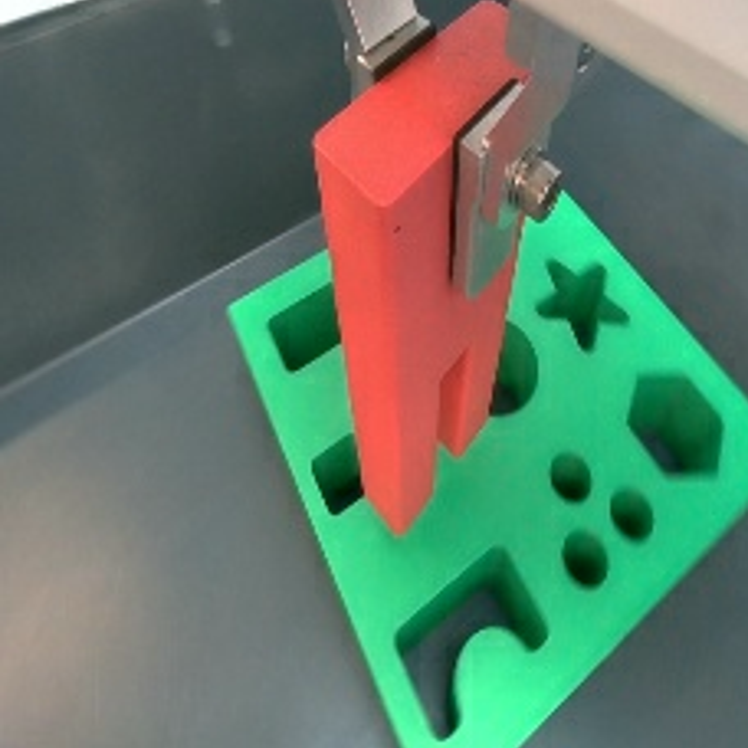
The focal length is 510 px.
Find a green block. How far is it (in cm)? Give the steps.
Pixel: (615, 451)
Opposite edges: (318, 540), (726, 377)
Size in the image = sqrt((726 - 318)**2 + (540 - 377)**2) = 439 px
True size ~ 23.6 cm
Distance from the camera = focal length * true size / size in the image = 510 * 23.6 / 439 = 27.4 cm
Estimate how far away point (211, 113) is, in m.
0.342
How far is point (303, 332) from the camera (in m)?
0.330
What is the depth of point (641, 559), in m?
0.244
